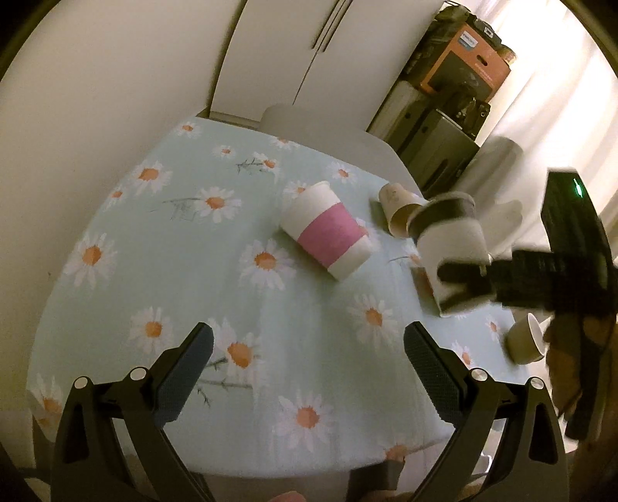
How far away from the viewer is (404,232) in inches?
14.62

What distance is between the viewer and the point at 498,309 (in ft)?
1.288

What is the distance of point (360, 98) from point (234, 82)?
780 mm

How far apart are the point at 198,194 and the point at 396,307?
0.277 meters

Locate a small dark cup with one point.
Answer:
(523, 340)

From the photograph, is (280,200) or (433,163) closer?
(280,200)

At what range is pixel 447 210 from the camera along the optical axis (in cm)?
17.5

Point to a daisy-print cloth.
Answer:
[193, 270]

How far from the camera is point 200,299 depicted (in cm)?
18.8

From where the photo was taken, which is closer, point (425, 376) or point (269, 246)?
point (425, 376)

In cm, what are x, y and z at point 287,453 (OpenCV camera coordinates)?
(-1.8, 15.0, 13.6)

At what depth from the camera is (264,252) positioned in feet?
0.807

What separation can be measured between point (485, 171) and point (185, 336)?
1280 mm

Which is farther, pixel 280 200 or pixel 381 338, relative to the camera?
pixel 280 200

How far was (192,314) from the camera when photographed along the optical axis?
17.6cm

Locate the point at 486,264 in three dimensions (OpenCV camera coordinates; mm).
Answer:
(128, 5, 139)

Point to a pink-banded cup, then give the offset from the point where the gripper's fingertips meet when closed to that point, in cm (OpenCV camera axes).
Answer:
[326, 232], offset (1.6, -5.9, 9.7)

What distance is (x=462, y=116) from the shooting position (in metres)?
0.831

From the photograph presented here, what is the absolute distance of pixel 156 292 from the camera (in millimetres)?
173

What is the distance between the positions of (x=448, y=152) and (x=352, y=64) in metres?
0.750
